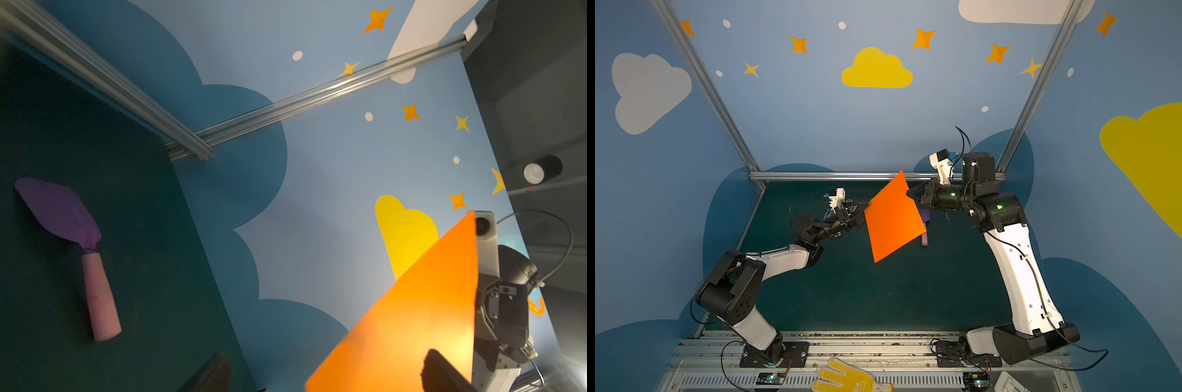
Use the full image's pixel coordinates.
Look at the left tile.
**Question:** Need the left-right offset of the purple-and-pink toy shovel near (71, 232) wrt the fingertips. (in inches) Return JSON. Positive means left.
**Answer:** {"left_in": 11.7}

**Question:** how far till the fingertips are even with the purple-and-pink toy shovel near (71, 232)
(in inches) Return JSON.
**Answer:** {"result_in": 7.1}

